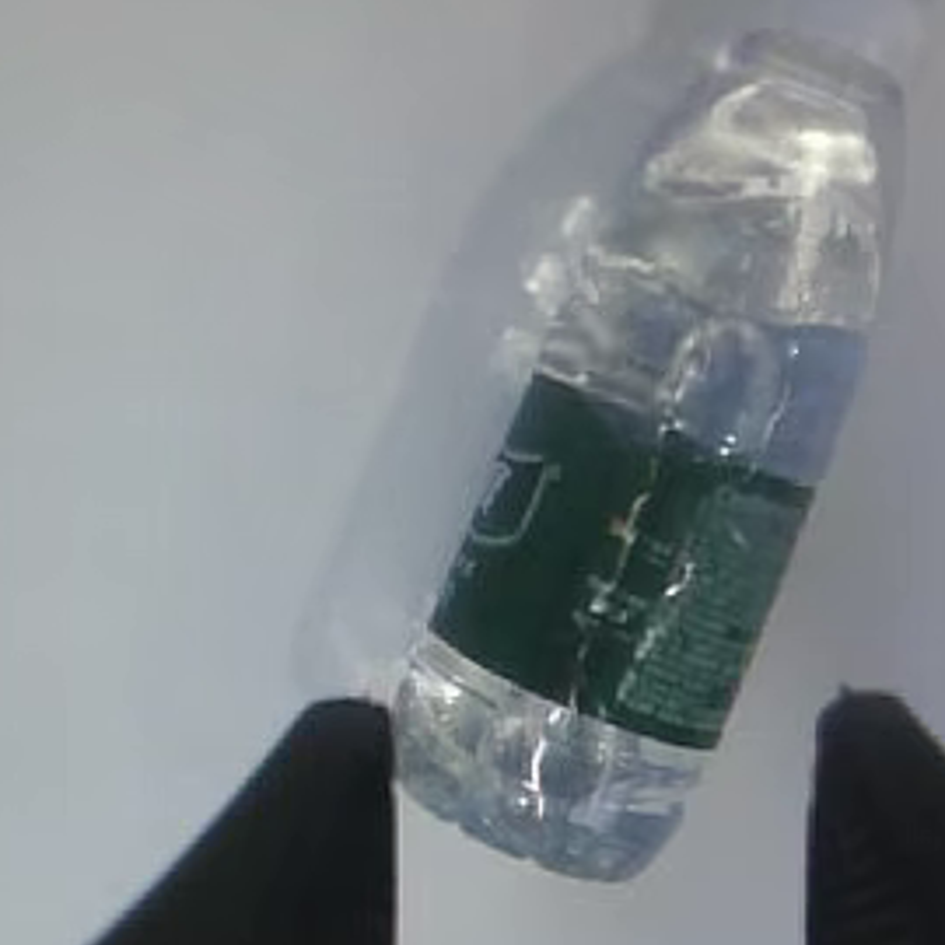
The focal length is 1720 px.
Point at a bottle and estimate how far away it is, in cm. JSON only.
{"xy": [575, 670], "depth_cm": 30.4}
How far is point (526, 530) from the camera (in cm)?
31.2
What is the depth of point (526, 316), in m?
0.361
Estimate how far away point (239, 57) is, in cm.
35.5
